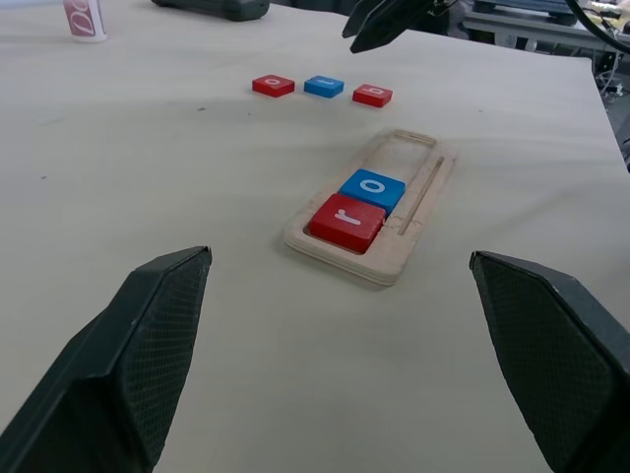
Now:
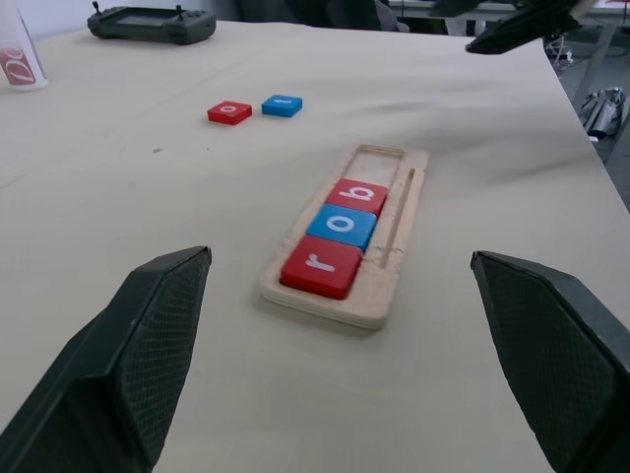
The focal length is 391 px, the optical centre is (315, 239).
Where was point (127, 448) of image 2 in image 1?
on the gripper
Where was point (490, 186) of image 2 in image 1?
[515, 183]
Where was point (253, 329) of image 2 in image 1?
[274, 268]
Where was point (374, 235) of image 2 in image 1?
[397, 206]
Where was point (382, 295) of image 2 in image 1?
[397, 257]
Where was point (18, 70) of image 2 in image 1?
[81, 22]
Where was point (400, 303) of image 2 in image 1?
[413, 268]
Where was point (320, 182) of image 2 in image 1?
[352, 157]
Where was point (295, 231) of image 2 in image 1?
[323, 193]
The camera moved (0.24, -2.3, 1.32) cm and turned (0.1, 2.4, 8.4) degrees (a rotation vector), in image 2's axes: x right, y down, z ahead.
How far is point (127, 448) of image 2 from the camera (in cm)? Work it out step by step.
Match in image 1: it moves with the camera, so can't triangulate
Depth by eye ≈ 6.2 cm
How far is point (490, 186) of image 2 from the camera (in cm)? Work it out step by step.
Match in image 1: (515, 183)
Lens distortion: small
Corrected for the turn = (515, 183) rotated by (-0.1, -2.4, -8.4) degrees = (485, 158)
Shift in y = 158 - 186 = -28 px
Pixels from centre = 158 - 239 = -81 px
Depth = (focal length · move down - pixels from centre · move ahead) / shift = (391 · (-2.3) - (-81) · 1.32) / (-28) = (-899.3 - (-106.92)) / (-28) = -792.38 / (-28) = 28.3 cm
